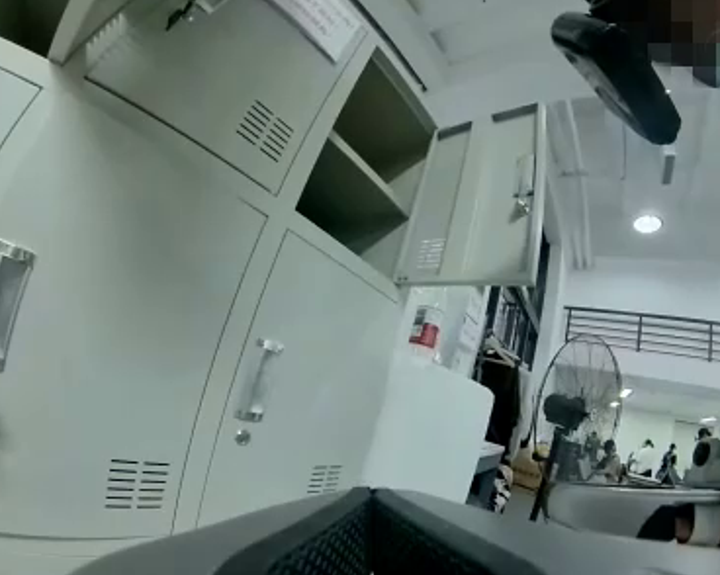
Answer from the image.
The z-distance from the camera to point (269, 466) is 34.6 cm.
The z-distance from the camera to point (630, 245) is 437.3 cm.
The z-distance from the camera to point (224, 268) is 32.2 cm.
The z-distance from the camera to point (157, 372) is 26.1 cm.
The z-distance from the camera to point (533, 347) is 459.3 cm.
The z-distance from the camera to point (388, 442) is 49.3 cm.
